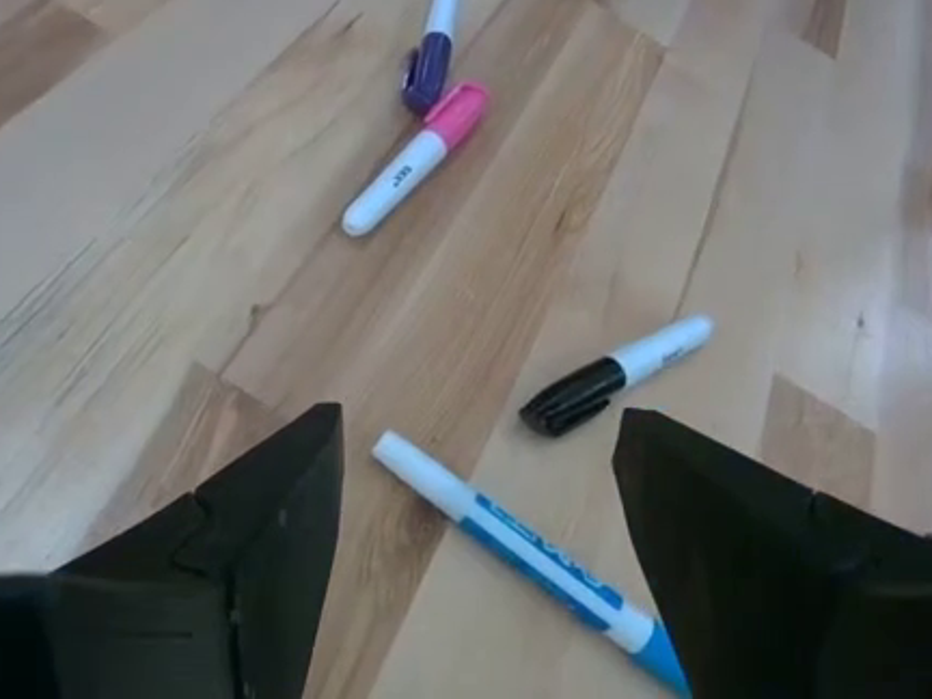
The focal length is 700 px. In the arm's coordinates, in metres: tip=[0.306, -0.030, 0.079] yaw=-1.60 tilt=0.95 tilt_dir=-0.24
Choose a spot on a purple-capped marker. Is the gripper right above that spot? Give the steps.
Purple-capped marker: at (432, 48)
Going straight down, the gripper lands at: (364, 568)
Error right in the picture ≈ 0.013 m
Error up in the picture ≈ 0.189 m
Picture right, in the arm's axes = (cos(yaw), sin(yaw)) = (cos(-1.60), sin(-1.60)) = (-0.029, -1.000)
Picture up, in the arm's axes = (-sin(yaw), cos(yaw)) = (1.000, -0.029)
Move = error right × picture right + error up × picture up = 0.013 × (-0.029, -1.000) + 0.189 × (1.000, -0.029) = (0.189, -0.018) m
New position = tip + move = (0.306, -0.030) + (0.189, -0.018) = (0.495, -0.048) m
Length of the move = √(0.189² + (-0.018)²) = 0.190 m
Lined up (within 0.02 m)? 0.190 ≥ 0.02, so no
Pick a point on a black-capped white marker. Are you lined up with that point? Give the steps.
Black-capped white marker: at (611, 378)
Going straight down, the gripper lands at: (364, 568)
Error right in the picture ≈ 0.073 m
Error up in the picture ≈ 0.059 m
Picture right, in the arm's axes = (cos(yaw), sin(yaw)) = (cos(-1.60), sin(-1.60)) = (-0.029, -1.000)
Picture up, in the arm's axes = (-sin(yaw), cos(yaw)) = (1.000, -0.029)
Move = error right × picture right + error up × picture up = 0.073 × (-0.029, -1.000) + 0.059 × (1.000, -0.029) = (0.057, -0.075) m
New position = tip + move = (0.306, -0.030) + (0.057, -0.075) = (0.363, -0.105) m
Length of the move = √(0.057² + (-0.075)²) = 0.094 m
Lined up (within 0.02 m)? 0.094 ≥ 0.02, so no
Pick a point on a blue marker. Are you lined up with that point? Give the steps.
Blue marker: at (529, 562)
Going straight down, the gripper lands at: (364, 568)
Error right in the picture ≈ 0.043 m
Error up in the picture ≈ 0.002 m
Picture right, in the arm's axes = (cos(yaw), sin(yaw)) = (cos(-1.60), sin(-1.60)) = (-0.029, -1.000)
Picture up, in the arm's axes = (-sin(yaw), cos(yaw)) = (1.000, -0.029)
Move = error right × picture right + error up × picture up = 0.043 × (-0.029, -1.000) + 0.002 × (1.000, -0.029) = (0.001, -0.043) m
New position = tip + move = (0.306, -0.030) + (0.001, -0.043) = (0.307, -0.073) m
Length of the move = √(0.001² + (-0.043)²) = 0.043 m
Lined up (within 0.02 m)? 0.043 ≥ 0.02, so no
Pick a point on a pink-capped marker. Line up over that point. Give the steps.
Pink-capped marker: at (415, 160)
Going straight down, the gripper lands at: (364, 568)
Error right in the picture ≈ 0.007 m
Error up in the picture ≈ 0.130 m
Picture right, in the arm's axes = (cos(yaw), sin(yaw)) = (cos(-1.60), sin(-1.60)) = (-0.029, -1.000)
Picture up, in the arm's axes = (-sin(yaw), cos(yaw)) = (1.000, -0.029)
Move = error right × picture right + error up × picture up = 0.007 × (-0.029, -1.000) + 0.130 × (1.000, -0.029) = (0.130, -0.011) m
New position = tip + move = (0.306, -0.030) + (0.130, -0.011) = (0.436, -0.041) m
Length of the move = √(0.130² + (-0.011)²) = 0.130 m
Lined up before the move (within 0.02 m)? 0.130 ≥ 0.02, so no
